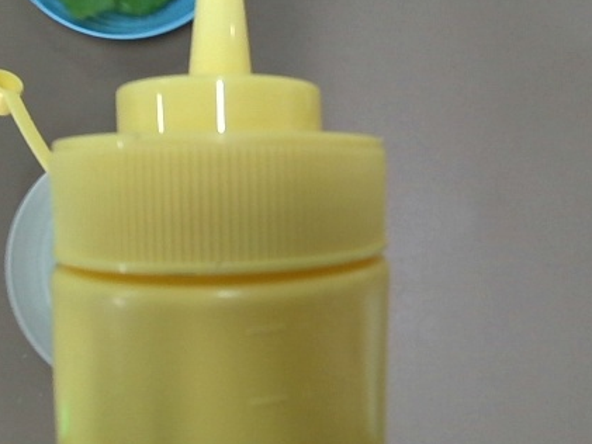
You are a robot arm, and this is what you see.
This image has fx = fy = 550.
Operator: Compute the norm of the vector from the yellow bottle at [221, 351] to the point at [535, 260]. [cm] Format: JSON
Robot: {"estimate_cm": 40.5}
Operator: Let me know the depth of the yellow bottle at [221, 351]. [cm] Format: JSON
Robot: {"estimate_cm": 7.5}
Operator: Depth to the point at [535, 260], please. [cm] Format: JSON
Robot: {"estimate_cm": 42.8}
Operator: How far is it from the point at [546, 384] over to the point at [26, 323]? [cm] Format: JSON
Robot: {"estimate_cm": 41.3}
